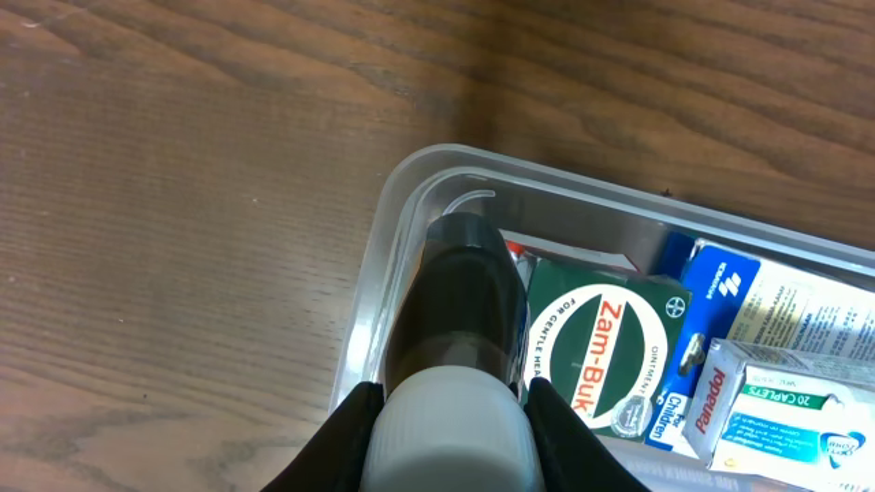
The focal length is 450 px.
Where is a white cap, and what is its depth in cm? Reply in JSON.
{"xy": [451, 439], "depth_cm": 6.9}
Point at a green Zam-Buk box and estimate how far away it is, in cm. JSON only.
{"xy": [606, 313], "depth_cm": 16.0}
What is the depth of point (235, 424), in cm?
24.9
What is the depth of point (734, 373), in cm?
17.7
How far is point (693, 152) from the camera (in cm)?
21.3
